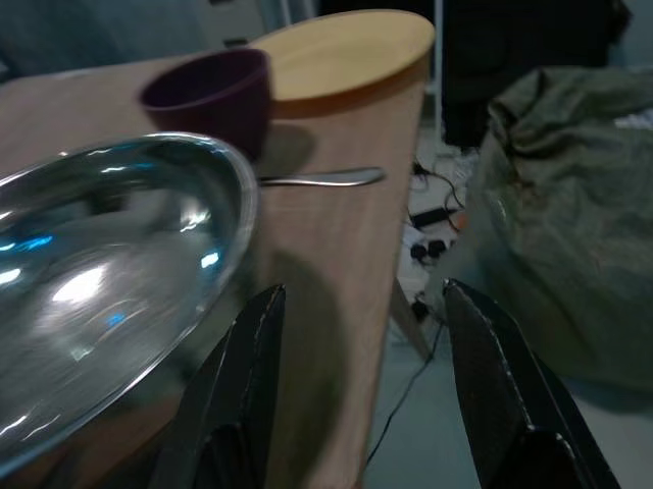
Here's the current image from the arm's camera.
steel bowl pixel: (103,276)
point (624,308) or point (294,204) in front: point (294,204)
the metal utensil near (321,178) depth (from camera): 285 mm
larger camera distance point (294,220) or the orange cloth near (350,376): no orange cloth in this image
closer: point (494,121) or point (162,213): point (162,213)
